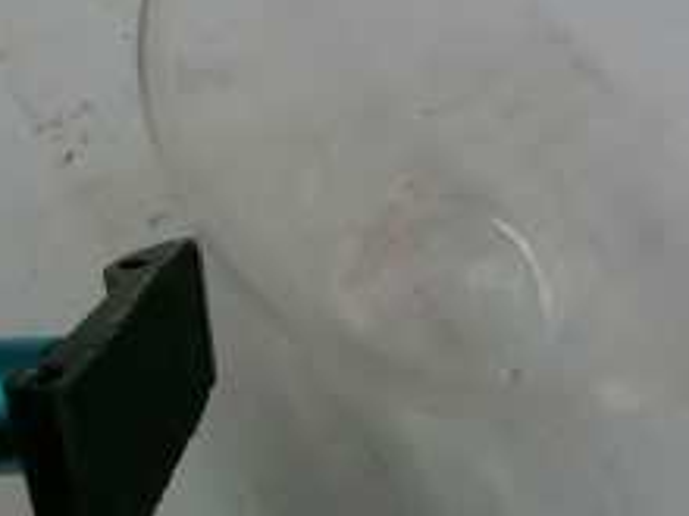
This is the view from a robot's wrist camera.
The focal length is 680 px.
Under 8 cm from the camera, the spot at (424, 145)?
No.
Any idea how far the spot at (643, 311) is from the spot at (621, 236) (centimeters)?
2 cm.
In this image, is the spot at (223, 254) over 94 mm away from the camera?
Yes.
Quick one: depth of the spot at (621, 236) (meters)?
0.15 m.
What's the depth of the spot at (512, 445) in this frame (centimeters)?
14 cm.
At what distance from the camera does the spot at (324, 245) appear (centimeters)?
15 cm.
